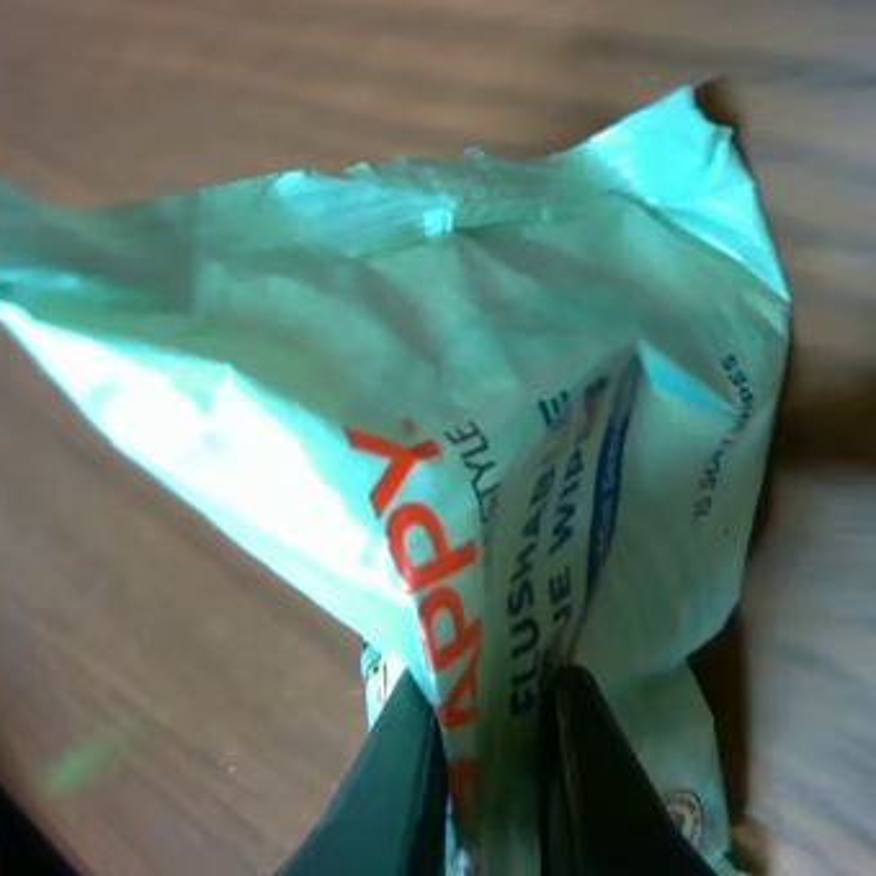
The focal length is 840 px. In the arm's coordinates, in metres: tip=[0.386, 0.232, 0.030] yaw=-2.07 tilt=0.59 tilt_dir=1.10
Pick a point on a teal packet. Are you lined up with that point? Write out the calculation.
Teal packet: at (501, 539)
Where the gripper would land: (641, 552)
Offset right in the picture ≈ 0.003 m
Offset up in the picture ≈ 0.028 m
Picture right, in the arm's axes = (cos(yaw), sin(yaw)) = (cos(-2.07), sin(-2.07)) = (-0.479, -0.878)
Picture up, in the arm's axes = (-sin(yaw), cos(yaw)) = (0.878, -0.479)
Move = offset right × picture right + offset up × picture up = 0.003 × (-0.479, -0.878) + 0.028 × (0.878, -0.479) = (0.023, -0.016) m
Target = tip + move = (0.386, 0.232) + (0.023, -0.016) = (0.409, 0.216) m
Distance to move = √(0.023² + (-0.016)²) = 0.028 m
Lined up (within 0.02 m)? 0.028 ≥ 0.02, so no
